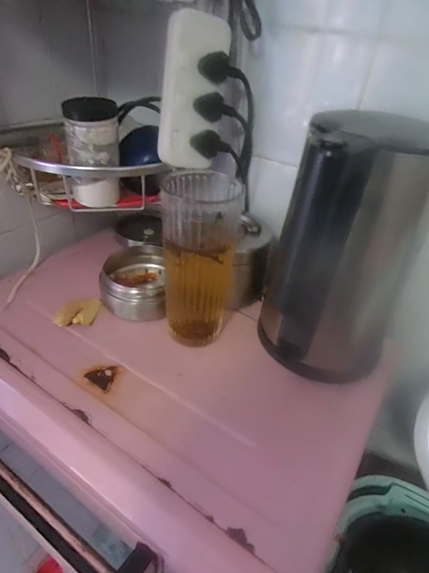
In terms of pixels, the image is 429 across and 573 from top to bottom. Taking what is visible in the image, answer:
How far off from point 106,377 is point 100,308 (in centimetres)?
11.6

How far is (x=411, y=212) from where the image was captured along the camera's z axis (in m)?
0.34

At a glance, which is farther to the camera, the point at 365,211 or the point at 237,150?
the point at 237,150

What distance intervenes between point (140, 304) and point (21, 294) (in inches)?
6.31

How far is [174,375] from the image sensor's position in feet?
1.35

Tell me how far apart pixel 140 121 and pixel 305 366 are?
16.37 inches

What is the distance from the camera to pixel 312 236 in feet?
0.97

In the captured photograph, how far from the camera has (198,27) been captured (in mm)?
408

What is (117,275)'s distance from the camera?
1.682 ft

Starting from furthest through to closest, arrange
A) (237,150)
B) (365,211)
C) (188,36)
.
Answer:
1. (237,150)
2. (188,36)
3. (365,211)

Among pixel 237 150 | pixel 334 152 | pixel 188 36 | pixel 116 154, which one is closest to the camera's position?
pixel 334 152

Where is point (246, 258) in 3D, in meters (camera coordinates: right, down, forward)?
(0.041, -0.035, 0.471)

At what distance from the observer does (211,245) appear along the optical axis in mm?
361

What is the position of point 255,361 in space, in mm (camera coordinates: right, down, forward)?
(50, 90, 443)

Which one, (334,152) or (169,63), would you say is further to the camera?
(169,63)

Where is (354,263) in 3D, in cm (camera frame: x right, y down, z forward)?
(13.8, -2.3, 36.4)

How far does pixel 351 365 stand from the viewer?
406 mm

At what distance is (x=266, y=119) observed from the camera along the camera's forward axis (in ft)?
1.64

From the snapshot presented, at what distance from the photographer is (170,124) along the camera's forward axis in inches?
17.67

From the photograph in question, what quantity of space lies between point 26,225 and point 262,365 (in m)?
0.41

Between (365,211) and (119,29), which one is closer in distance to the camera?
(365,211)

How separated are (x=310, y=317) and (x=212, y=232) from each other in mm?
130

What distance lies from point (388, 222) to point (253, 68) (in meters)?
0.28
